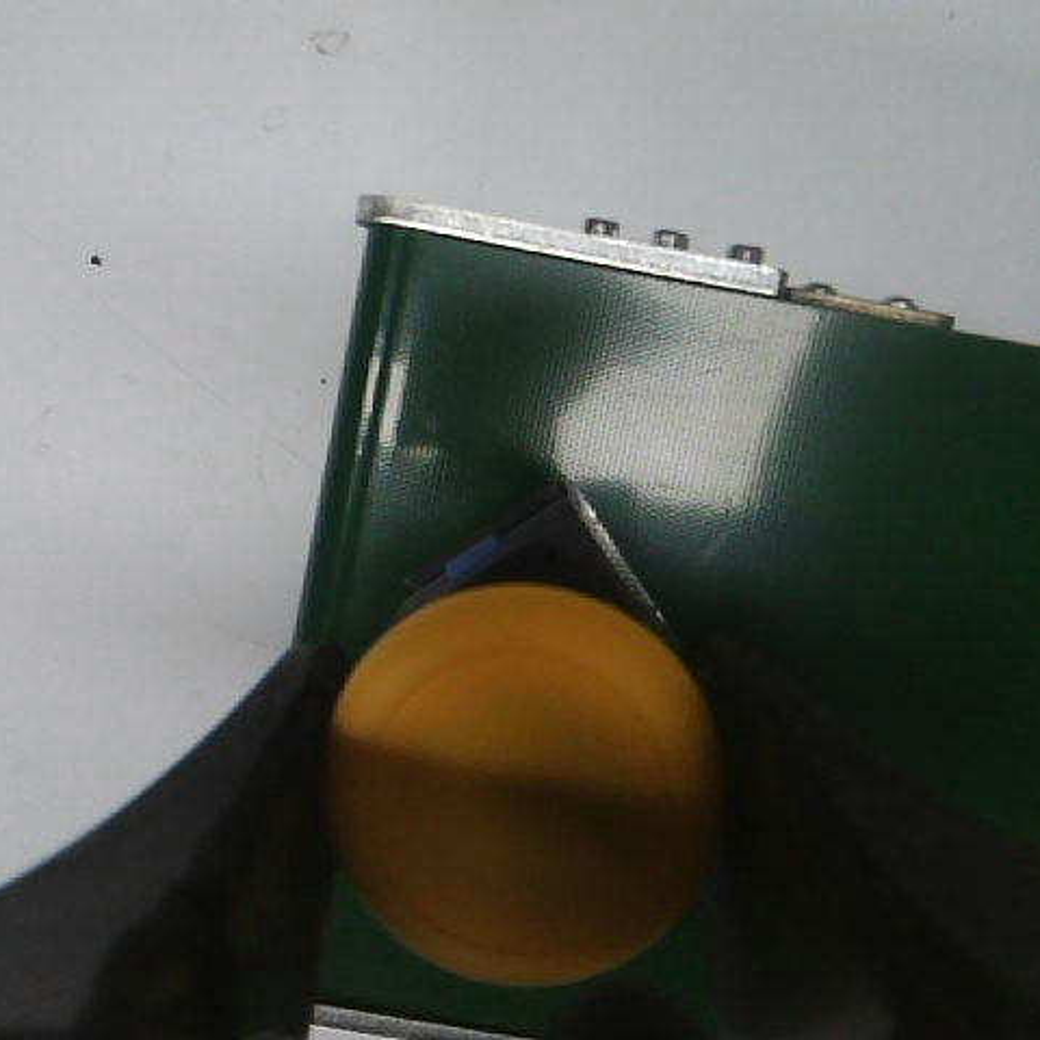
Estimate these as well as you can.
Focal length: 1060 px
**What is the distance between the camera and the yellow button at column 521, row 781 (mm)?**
Estimated at 103 millimeters.

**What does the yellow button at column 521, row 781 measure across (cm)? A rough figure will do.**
4 centimeters, roughly.

